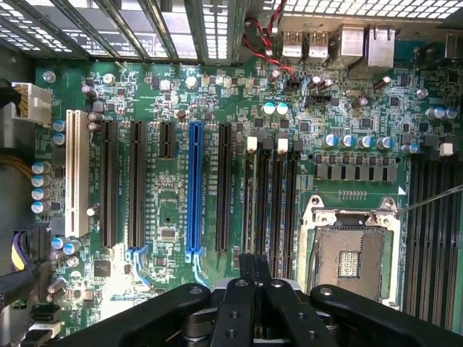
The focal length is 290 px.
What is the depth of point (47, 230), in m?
0.198
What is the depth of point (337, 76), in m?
0.206
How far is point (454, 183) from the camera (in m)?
0.211
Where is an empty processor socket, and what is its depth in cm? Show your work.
Location: (347, 253)
Edge pixels: (310, 249), (398, 252)
Size in the image = sqrt((398 - 310)**2 + (252 - 249)**2) = 88 px
Actual size ~ 6.8 cm
Distance from the camera = focal length * actual size / size in the image = 290 * 6.8 / 88 = 22.4 cm
